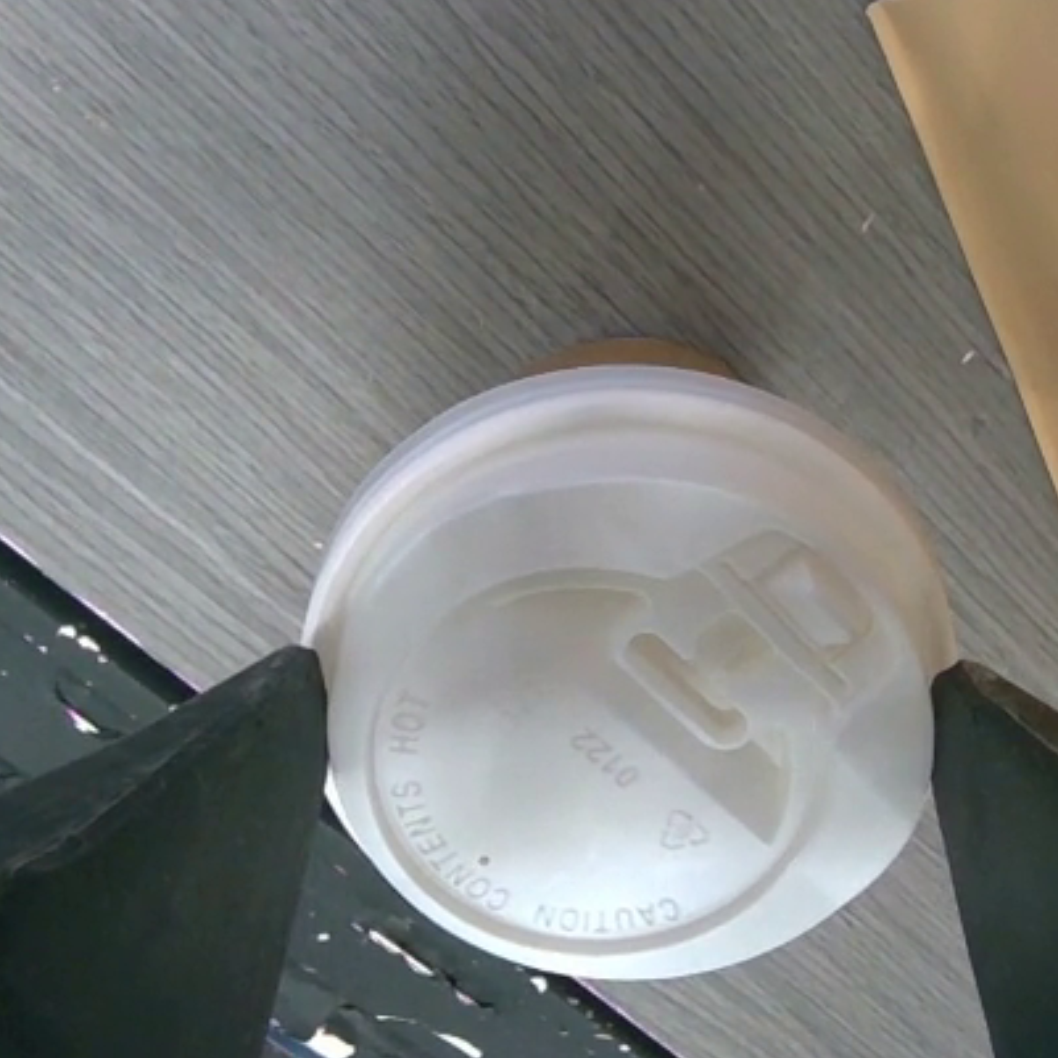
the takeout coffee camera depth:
14.4 cm.
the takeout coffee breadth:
8.3 cm.
